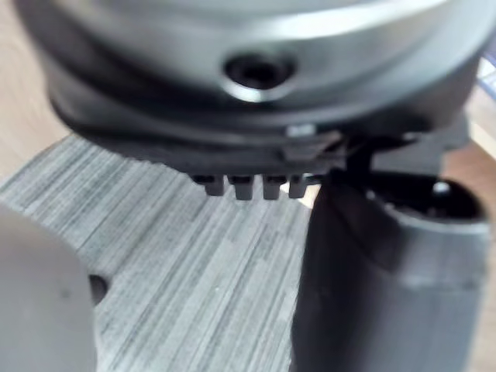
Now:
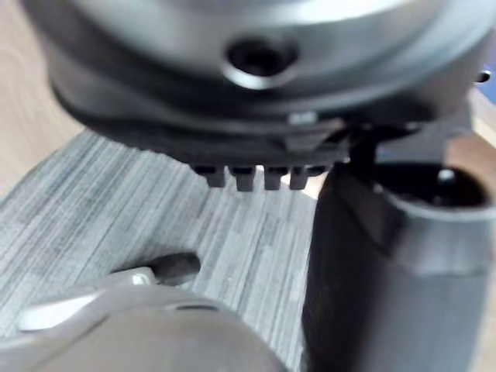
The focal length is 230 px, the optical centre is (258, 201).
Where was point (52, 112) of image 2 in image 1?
hidden
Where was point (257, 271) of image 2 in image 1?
[247, 284]
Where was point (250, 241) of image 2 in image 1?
[244, 251]
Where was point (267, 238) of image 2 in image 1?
[263, 251]
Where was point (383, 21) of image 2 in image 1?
moved
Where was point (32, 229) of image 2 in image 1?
[29, 213]
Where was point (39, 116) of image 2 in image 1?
[44, 106]
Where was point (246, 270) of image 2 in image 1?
[235, 281]
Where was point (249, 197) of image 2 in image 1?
[249, 205]
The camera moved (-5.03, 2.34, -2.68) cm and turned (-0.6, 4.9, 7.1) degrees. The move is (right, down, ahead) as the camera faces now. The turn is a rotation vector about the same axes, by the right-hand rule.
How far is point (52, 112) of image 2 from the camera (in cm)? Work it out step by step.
In image 1: hidden, so can't triangulate
Depth by eye ~ 40.1 cm
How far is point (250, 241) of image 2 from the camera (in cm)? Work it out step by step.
In image 1: (244, 251)
Lens distortion: small
Corrected for the turn = (244, 251) rotated by (0.6, -4.9, -7.1) degrees = (230, 251)
Disparity in x = 230 - 250 = -20 px
Pixels from centre = 230 - 258 = -28 px
Depth = (focal length * move right - pixels from centre * move ahead) / disparity = (230 * (-5.03) - (-28) * (-2.68)) / (-20) = (-1156.9 - 75.04) / (-20) = -1231.94 / (-20) = 61.6 cm
